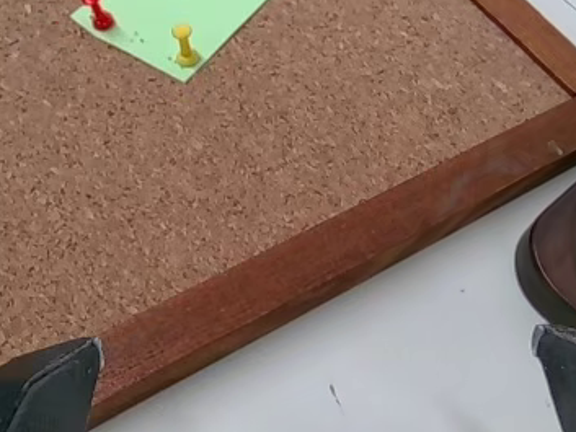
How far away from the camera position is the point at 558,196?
215 mm

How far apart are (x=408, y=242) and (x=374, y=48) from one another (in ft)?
0.274

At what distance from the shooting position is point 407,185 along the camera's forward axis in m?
0.217

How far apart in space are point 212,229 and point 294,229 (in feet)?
0.086

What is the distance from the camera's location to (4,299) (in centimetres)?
18.4

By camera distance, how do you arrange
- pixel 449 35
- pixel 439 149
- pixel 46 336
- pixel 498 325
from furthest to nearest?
pixel 449 35 → pixel 439 149 → pixel 498 325 → pixel 46 336

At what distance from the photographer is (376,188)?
0.218 metres

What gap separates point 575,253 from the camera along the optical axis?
20.1 centimetres

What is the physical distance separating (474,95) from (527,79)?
22 millimetres

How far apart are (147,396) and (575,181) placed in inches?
6.40

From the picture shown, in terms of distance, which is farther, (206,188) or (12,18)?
(12,18)

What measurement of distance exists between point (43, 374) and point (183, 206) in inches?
5.21

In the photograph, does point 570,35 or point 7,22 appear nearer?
point 7,22

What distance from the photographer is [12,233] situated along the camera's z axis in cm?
19.6

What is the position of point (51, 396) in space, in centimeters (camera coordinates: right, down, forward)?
(-3.0, 2.3, 7.7)

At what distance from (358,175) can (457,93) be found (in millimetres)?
54

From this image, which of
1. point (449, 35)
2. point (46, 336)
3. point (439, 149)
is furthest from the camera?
point (449, 35)

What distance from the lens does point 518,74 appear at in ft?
0.814

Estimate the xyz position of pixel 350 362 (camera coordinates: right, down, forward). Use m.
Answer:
(0.018, 0.044, 0.189)

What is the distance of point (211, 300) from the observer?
19.0 cm

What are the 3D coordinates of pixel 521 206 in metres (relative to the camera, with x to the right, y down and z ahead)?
(0.080, -0.003, 0.225)

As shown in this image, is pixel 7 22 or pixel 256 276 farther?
pixel 7 22

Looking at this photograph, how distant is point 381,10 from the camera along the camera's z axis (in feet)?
0.852
